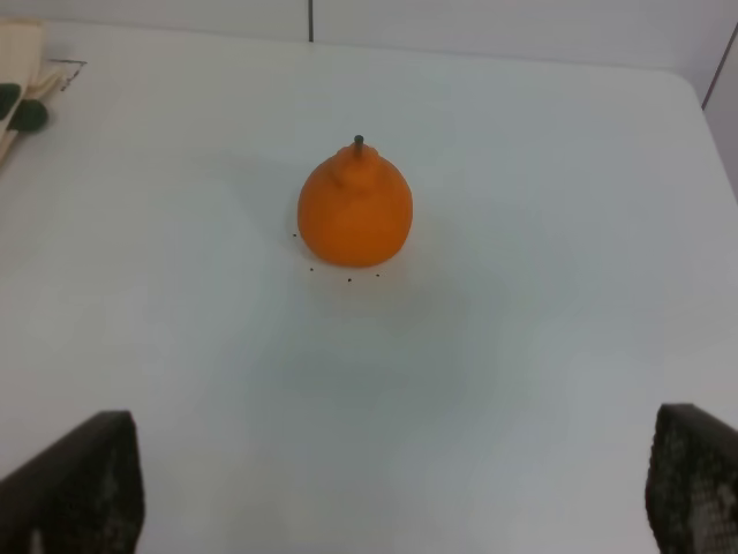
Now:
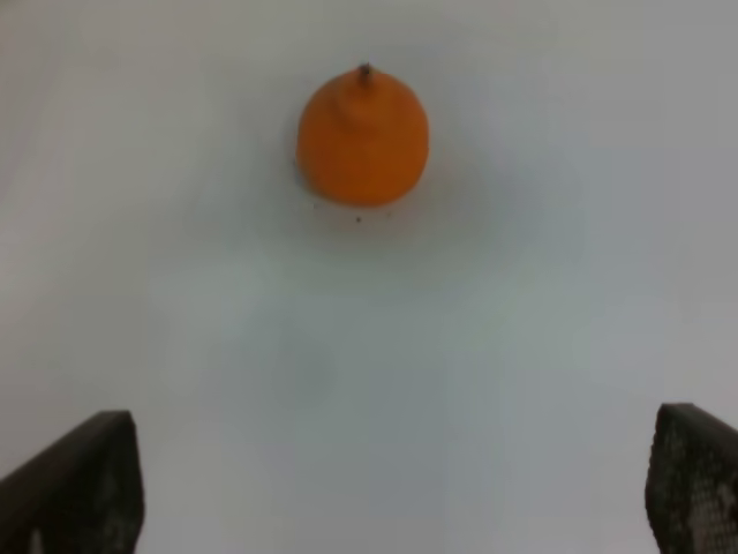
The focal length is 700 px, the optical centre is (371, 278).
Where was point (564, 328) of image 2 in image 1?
[538, 365]
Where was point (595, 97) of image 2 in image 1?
[554, 192]
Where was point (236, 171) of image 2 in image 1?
[245, 243]
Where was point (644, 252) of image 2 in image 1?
[605, 306]
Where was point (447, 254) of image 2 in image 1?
[431, 306]
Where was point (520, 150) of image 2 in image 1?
[492, 229]
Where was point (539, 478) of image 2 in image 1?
[522, 490]
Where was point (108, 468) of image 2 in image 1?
on the gripper
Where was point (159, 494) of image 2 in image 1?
[160, 503]
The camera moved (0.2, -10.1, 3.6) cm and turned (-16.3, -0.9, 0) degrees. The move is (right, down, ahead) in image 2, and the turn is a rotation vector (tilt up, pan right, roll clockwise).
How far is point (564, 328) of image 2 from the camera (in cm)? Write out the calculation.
Same point in image 1: (538, 365)
Lens distortion: small
Corrected for the turn = (538, 365) rotated by (16.3, 0.9, 0) degrees = (551, 164)
Disparity in y = 164 - 328 = -164 px
Pixels from centre = 164 - 278 = -114 px
Depth = (focal length * move down - pixels from centre * move ahead) / disparity = (700 * (-10.1) - (-114) * 3.6) / (-164) = (-7070 - (-410.4)) / (-164) = -6659.6 / (-164) = 40.6 cm
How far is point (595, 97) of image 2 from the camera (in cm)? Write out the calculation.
Same point in image 1: (554, 192)
Lens distortion: small
Corrected for the turn = (554, 192) rotated by (16.3, 0.9, 0) degrees = (581, -24)
Disparity in y = -24 - 97 = -121 px
Pixels from centre = -24 - 278 = -302 px
Depth = (focal length * move down - pixels from centre * move ahead) / disparity = (700 * (-10.1) - (-302) * 3.6) / (-121) = (-7070 - (-1087.2)) / (-121) = -5982.8 / (-121) = 49.4 cm
